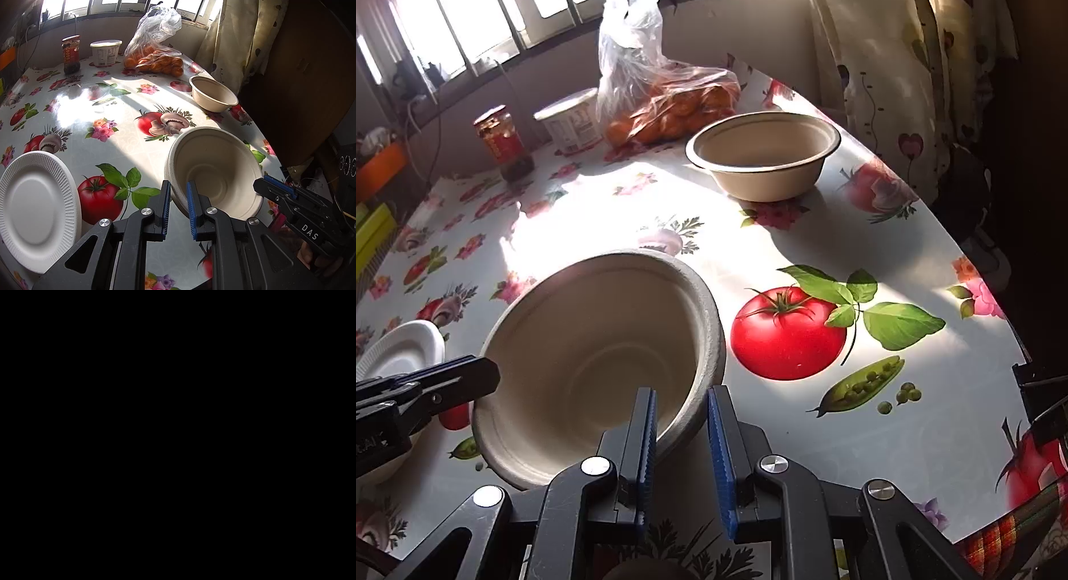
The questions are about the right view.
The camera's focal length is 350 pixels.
what depth is the spot at pixel x=483, y=424 at
=> 13.0 cm
Could you estimate how far the spot at pixel x=511, y=54 is from the camera?
=> 57.7 cm
Camera-to-spot at pixel x=623, y=149 range?
=> 48.5 cm
What's the distance from my viewpoint to the spot at pixel x=899, y=78?
=> 40.1 cm
